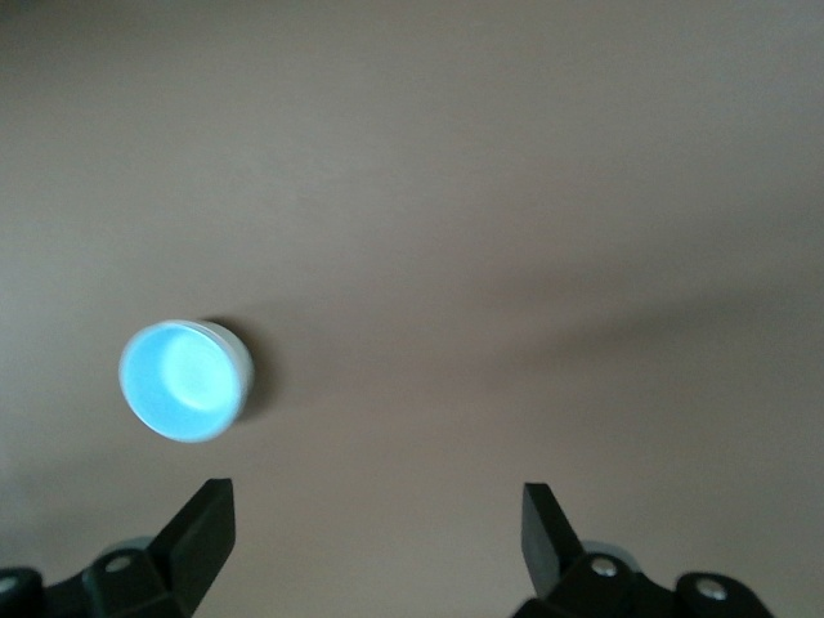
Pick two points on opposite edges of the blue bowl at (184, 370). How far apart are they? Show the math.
Actual span ~ 12.3 cm
Edges: (120, 377), (249, 385)
Span in pixels = sqrt((249 - 120)**2 + (385 - 377)**2) = 129 px
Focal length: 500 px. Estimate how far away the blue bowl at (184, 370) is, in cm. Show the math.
Distance from the camera = focal length * actual span / span in pixels = 500 * 12.3 / 129 = 47.7 cm
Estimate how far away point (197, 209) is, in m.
0.505
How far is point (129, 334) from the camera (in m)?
0.545
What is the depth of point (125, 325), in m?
0.543
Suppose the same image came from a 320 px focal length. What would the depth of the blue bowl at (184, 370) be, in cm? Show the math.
Distance from the camera = focal length * actual span / span in pixels = 320 * 12.3 / 129 = 30.5 cm
